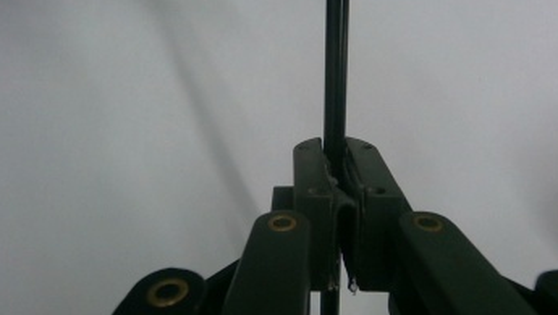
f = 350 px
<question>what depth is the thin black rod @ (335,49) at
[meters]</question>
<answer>0.096 meters</answer>
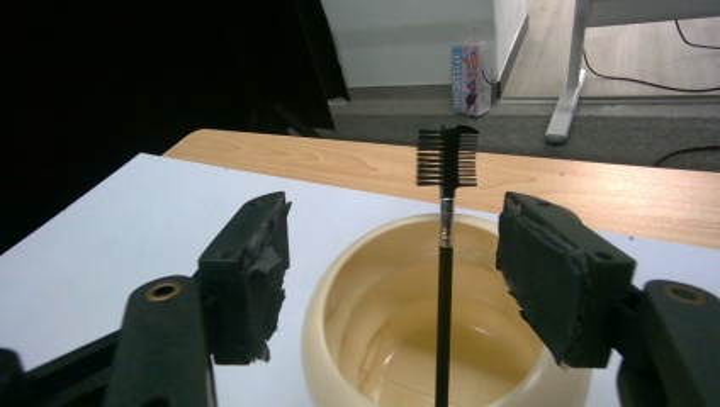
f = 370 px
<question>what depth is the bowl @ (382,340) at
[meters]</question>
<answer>0.198 meters</answer>
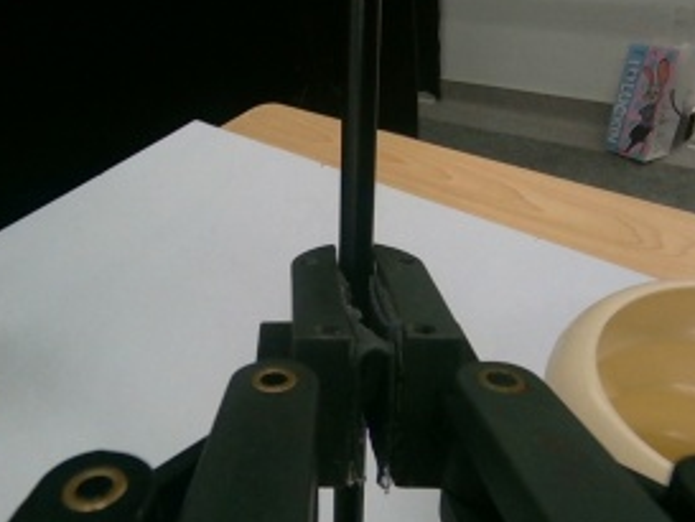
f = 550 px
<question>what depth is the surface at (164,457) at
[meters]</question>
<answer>0.285 meters</answer>
